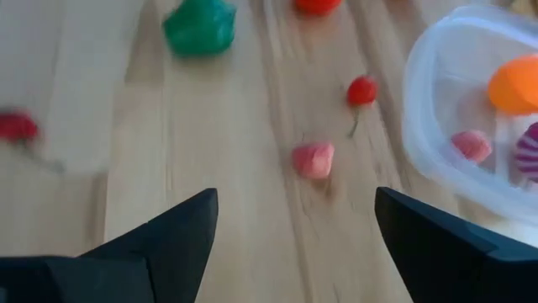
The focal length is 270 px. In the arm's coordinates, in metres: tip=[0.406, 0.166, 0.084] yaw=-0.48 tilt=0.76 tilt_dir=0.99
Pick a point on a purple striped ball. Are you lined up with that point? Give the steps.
Purple striped ball: at (525, 168)
Spot straight below the gripper: (275, 228)
Error right in the picture: about 0.213 m
Error up in the picture: about 0.052 m
Picture right, in the arm's axes = (cos(yaw), sin(yaw)) = (cos(-0.48), sin(-0.48)) = (0.887, -0.462)
Picture up, in the arm's axes = (-sin(yaw), cos(yaw)) = (0.462, 0.887)
Move = error right * picture right + error up * picture up = 0.213 * (0.887, -0.462) + 0.052 * (0.462, 0.887) = (0.213, -0.052) m
Target = tip + move = (0.406, 0.166) + (0.213, -0.052) = (0.619, 0.114) m
Distance to move = sqrt(0.213^2 + (-0.052)^2) = 0.219 m
Lined up (within 0.02 m)? 0.219 >= 0.02, so no
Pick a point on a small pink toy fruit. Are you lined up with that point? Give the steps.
Small pink toy fruit: at (313, 155)
Spot straight below the gripper: (275, 228)
Error right in the picture: about 0.026 m
Error up in the picture: about 0.051 m
Picture right, in the arm's axes = (cos(yaw), sin(yaw)) = (cos(-0.48), sin(-0.48)) = (0.887, -0.462)
Picture up, in the arm's axes = (-sin(yaw), cos(yaw)) = (0.462, 0.887)
Move = error right * picture right + error up * picture up = 0.026 * (0.887, -0.462) + 0.051 * (0.462, 0.887) = (0.047, 0.033) m
Target = tip + move = (0.406, 0.166) + (0.047, 0.033) = (0.453, 0.199) m
Distance to move = sqrt(0.047^2 + 0.033^2) = 0.057 m
Lined up (within 0.02 m)? 0.057 >= 0.02, so no
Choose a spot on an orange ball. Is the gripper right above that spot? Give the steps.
Orange ball: at (513, 87)
Spot straight below the gripper: (275, 228)
Error right in the picture: about 0.213 m
Error up in the picture: about 0.124 m
Picture right, in the arm's axes = (cos(yaw), sin(yaw)) = (cos(-0.48), sin(-0.48)) = (0.887, -0.462)
Picture up, in the arm's axes = (-sin(yaw), cos(yaw)) = (0.462, 0.887)
Move = error right * picture right + error up * picture up = 0.213 * (0.887, -0.462) + 0.124 * (0.462, 0.887) = (0.246, 0.012) m
Target = tip + move = (0.406, 0.166) + (0.246, 0.012) = (0.652, 0.178) m
Distance to move = sqrt(0.246^2 + 0.012^2) = 0.246 m
Lined up (within 0.02 m)? 0.246 >= 0.02, so no
